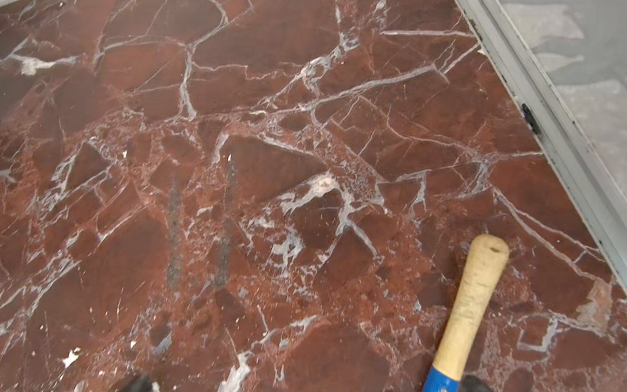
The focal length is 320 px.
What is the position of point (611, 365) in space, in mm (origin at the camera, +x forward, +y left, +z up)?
(218, -195, -104)

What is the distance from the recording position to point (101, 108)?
31.3cm

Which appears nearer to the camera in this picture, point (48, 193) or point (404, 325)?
point (404, 325)

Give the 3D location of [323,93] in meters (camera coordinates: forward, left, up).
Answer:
(0.300, -0.008, 0.087)

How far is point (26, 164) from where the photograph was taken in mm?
300

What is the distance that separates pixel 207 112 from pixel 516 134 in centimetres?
26.9

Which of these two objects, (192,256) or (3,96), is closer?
(192,256)

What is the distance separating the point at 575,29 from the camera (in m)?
0.30

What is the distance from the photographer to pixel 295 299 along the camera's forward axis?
245 mm

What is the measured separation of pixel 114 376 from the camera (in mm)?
236

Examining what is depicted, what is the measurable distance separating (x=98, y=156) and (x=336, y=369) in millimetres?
274

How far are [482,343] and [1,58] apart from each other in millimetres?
533

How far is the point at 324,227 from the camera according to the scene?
26.1cm

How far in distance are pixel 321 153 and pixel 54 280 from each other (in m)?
0.25

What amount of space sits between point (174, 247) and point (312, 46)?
0.711 ft

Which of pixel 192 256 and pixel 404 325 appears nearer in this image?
pixel 404 325

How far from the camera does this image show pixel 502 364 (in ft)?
0.73

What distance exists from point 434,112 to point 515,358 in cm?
18.5

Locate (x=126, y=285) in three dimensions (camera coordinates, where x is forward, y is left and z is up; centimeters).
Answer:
(25.6, 15.3, -6.8)

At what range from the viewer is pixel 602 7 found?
273mm

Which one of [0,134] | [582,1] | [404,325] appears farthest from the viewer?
[0,134]

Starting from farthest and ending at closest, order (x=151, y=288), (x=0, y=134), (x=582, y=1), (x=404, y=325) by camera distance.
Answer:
(x=0, y=134) > (x=582, y=1) > (x=151, y=288) > (x=404, y=325)

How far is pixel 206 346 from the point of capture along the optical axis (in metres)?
0.24
